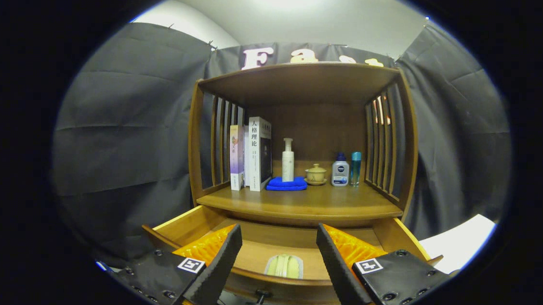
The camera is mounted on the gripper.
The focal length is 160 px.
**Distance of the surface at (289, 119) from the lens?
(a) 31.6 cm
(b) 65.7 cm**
b

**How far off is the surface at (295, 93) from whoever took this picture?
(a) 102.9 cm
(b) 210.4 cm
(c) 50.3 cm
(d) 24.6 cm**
c

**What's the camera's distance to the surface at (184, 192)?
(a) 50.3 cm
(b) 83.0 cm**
b

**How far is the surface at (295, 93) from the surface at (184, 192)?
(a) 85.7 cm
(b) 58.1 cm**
a

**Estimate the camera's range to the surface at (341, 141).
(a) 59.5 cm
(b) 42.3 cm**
a

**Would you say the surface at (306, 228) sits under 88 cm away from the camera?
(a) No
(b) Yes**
b

